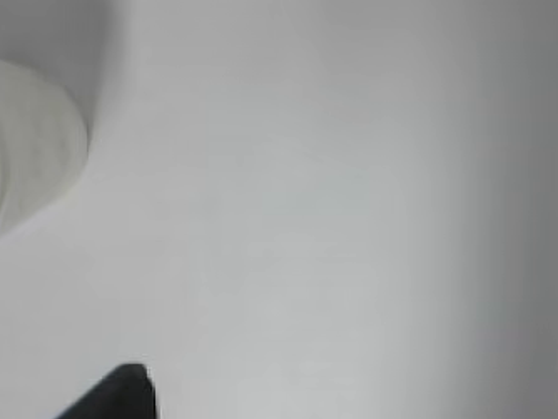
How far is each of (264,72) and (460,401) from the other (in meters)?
0.142

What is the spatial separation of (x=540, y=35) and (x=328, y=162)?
0.285 ft

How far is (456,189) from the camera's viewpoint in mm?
292

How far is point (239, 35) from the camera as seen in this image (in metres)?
0.295

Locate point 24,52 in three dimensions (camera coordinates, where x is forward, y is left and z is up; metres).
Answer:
(0.305, 0.088, 0.055)

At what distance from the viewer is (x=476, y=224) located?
29.3 centimetres

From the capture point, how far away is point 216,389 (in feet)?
1.031

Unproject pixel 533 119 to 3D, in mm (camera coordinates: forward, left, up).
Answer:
(286, -90, 32)

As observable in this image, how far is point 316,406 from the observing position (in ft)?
1.018

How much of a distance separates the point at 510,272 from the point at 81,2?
180 mm

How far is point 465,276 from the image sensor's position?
0.972ft

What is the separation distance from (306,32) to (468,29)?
0.057 m

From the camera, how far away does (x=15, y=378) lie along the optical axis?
1.060ft

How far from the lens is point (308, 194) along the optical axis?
0.982 feet

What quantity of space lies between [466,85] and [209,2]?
95mm

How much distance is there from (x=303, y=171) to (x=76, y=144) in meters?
0.079

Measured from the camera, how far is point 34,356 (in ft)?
1.053

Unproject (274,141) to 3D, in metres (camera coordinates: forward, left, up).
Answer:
(0.298, 0.001, 0.025)
